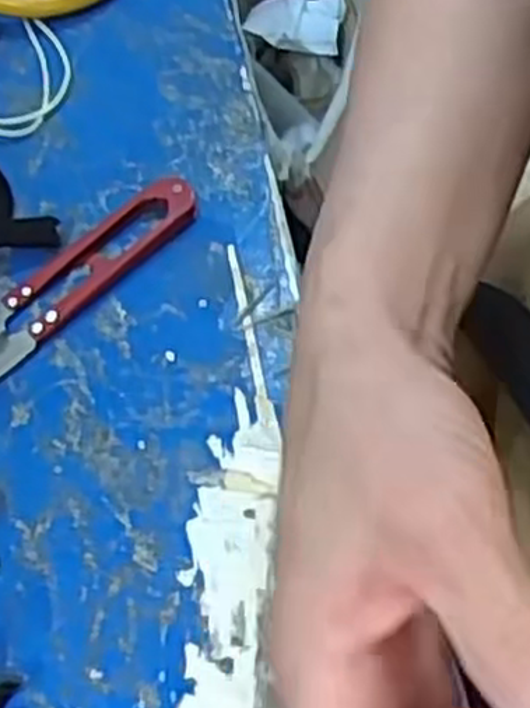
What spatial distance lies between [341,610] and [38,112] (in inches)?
10.18

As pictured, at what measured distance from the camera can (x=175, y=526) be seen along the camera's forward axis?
32.2 centimetres

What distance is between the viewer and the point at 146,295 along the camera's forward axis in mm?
358

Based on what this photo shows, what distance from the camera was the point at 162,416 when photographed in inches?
13.27

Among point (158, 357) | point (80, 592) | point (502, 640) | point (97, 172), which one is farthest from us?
point (97, 172)

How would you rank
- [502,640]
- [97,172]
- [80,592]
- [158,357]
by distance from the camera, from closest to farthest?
[502,640] < [80,592] < [158,357] < [97,172]

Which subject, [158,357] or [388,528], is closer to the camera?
[388,528]

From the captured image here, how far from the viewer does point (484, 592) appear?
0.210m

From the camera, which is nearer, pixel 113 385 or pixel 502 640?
pixel 502 640

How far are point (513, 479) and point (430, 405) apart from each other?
150 millimetres

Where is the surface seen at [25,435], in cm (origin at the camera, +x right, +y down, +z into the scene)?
(-7.9, 2.6, 34.0)

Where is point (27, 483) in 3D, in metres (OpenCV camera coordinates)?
(-0.076, 0.041, 0.332)

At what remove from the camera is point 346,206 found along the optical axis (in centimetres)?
27.5

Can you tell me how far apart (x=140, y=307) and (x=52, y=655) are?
116 mm

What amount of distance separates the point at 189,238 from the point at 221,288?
0.081 ft

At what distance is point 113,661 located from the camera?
12.04 inches

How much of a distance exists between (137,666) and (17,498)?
0.067m

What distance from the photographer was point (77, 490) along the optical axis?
0.329 metres

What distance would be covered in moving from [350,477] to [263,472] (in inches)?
4.11

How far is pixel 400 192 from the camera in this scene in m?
0.275

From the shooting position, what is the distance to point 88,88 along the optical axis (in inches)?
15.93

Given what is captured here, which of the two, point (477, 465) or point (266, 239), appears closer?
point (477, 465)

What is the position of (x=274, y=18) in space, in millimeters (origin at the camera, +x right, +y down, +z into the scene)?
(5, -186, 530)
